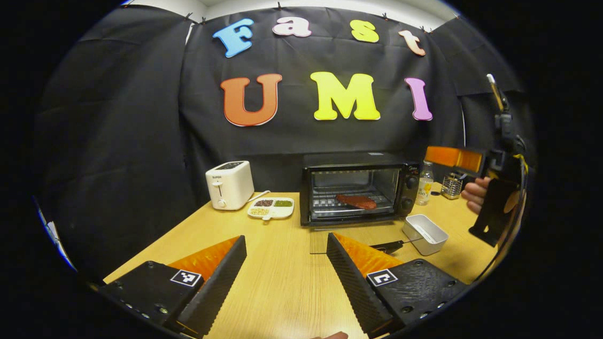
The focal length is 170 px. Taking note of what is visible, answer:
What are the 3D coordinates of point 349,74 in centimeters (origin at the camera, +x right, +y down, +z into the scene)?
(25.8, -54.7, 72.1)

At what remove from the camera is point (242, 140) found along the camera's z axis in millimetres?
752

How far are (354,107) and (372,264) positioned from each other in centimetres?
80.9

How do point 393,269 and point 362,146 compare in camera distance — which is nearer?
point 393,269

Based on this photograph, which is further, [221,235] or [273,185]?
[273,185]

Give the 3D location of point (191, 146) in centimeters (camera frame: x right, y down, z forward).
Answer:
(-55.5, -13.1, 73.0)

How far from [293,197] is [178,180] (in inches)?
22.14

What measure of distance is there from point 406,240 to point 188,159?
962 mm

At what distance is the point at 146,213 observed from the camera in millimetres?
489

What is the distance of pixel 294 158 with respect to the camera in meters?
0.78

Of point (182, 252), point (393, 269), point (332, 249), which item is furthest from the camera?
point (182, 252)

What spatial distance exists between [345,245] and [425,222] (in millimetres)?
398

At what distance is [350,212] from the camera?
45.2cm

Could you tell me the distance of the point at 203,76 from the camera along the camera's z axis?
0.64 m

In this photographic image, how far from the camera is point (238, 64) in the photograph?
0.68 m

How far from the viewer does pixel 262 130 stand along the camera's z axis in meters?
0.75

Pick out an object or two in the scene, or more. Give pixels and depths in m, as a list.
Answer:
- food [356, 201]: 0.484 m

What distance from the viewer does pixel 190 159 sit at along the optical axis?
0.74 metres
